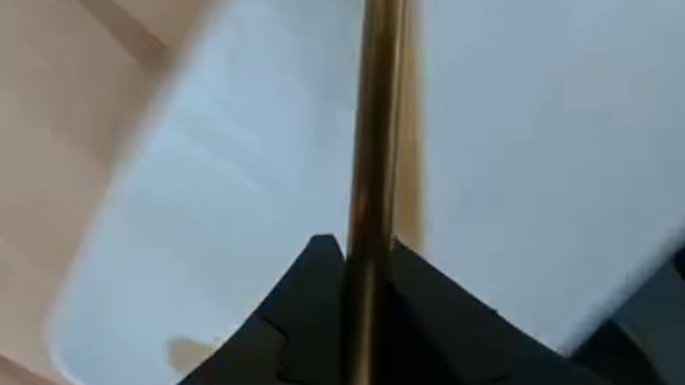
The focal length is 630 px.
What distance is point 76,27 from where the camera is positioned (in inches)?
7.53

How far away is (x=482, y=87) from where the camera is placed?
232 millimetres

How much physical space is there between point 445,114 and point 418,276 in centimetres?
15.3

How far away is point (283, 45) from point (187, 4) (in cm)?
3.5

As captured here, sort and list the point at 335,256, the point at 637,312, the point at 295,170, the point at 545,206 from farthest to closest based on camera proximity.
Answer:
the point at 637,312
the point at 545,206
the point at 295,170
the point at 335,256

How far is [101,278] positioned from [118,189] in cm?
4.0

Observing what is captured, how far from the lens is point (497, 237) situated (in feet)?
0.869

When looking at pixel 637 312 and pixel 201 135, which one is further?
pixel 637 312

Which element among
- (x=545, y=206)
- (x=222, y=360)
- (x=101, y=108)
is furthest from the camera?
(x=545, y=206)

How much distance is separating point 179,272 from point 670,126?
201 mm

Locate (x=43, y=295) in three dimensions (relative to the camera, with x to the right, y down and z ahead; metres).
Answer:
(-0.116, 0.040, 0.238)

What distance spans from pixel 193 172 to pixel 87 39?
60 mm

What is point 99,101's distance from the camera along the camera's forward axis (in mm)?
205

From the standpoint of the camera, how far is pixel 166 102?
0.211 metres

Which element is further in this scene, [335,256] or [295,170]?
[295,170]

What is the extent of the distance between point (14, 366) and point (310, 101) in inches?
6.44

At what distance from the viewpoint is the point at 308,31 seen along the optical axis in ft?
0.691

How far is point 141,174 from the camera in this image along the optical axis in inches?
8.75

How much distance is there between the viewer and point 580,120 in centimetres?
24.8

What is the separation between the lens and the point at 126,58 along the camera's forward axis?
200 mm

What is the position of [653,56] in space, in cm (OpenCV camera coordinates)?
(11.7, -5.2, 24.1)

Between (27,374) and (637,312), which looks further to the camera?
(637,312)

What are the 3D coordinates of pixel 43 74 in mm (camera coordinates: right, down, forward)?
(-98, -39, 196)
